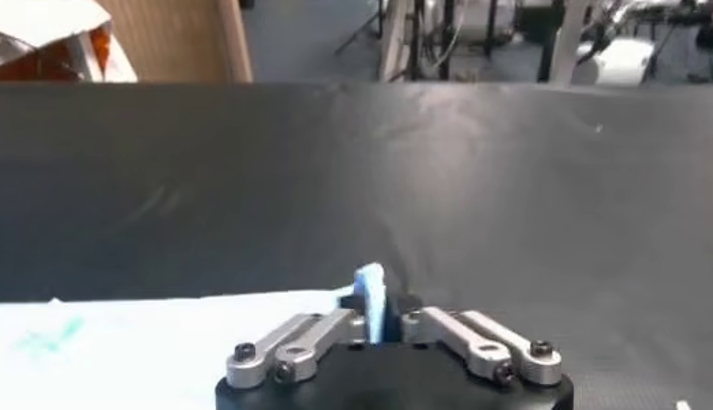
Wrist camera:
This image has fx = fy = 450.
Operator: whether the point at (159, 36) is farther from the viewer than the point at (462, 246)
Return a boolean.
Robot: True
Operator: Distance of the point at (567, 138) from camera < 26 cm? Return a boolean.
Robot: False
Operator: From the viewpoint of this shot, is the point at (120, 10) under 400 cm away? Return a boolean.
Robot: True
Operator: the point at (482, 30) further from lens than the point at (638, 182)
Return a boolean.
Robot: True
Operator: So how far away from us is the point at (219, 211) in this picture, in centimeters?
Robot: 32.2
